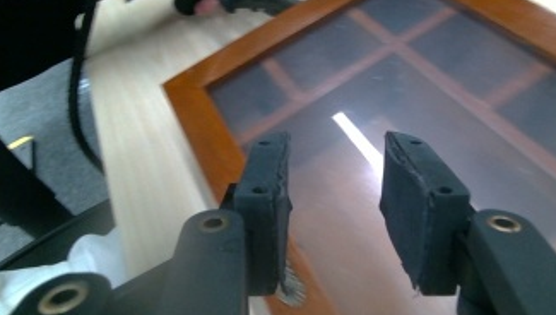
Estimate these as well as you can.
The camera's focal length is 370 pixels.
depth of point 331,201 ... 0.194 m.
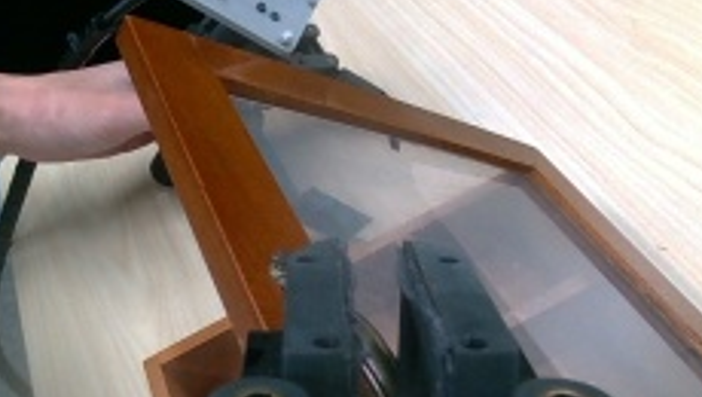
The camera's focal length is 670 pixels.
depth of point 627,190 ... 0.359 m.
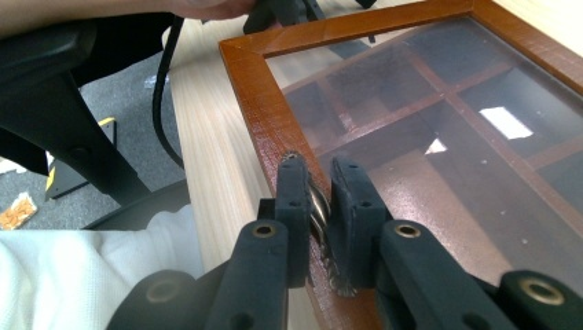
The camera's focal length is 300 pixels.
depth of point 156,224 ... 0.361 m.
